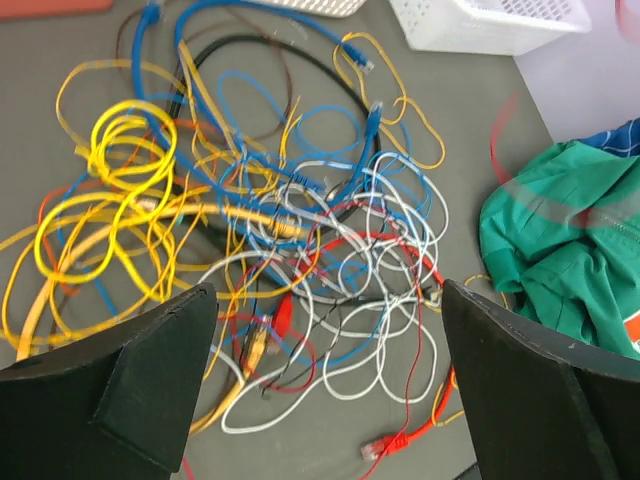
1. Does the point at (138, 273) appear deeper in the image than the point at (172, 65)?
no
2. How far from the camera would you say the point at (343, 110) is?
about 441 millimetres
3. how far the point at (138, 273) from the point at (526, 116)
about 621 millimetres
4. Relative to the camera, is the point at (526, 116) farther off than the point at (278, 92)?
yes
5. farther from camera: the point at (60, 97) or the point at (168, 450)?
the point at (60, 97)
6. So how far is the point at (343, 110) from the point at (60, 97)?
about 269 millimetres
